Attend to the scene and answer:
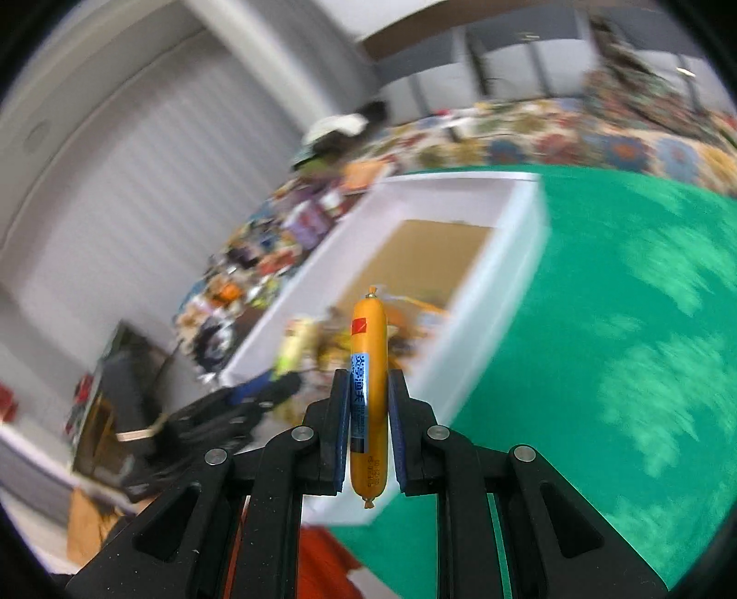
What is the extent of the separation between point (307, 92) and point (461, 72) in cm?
95.5

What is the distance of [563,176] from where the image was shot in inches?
15.74

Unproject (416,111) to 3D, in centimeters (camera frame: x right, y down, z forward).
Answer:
(26.4, -98.6, 118.6)

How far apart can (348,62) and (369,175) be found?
42.90 inches

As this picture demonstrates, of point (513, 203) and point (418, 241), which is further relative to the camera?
point (418, 241)

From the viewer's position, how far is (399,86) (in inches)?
45.03

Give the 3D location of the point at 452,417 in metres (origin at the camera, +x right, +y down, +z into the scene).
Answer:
(0.100, 0.128, 0.295)

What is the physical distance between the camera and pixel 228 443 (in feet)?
0.54

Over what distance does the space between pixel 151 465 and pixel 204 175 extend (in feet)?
9.65

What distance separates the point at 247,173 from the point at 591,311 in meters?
3.08

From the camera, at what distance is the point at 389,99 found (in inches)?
49.22

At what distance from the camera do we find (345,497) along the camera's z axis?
8.56 inches

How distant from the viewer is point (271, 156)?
2651 mm

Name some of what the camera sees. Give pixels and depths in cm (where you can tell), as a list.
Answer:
- orange sausage stick [367,369]: 11.3 cm
- patterned cloth [599,143]
- green cloth [622,323]

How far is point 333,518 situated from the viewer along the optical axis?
0.22 m

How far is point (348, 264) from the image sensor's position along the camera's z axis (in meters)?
0.53

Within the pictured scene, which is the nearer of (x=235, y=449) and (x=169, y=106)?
(x=235, y=449)

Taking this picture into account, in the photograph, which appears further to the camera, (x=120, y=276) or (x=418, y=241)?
(x=120, y=276)
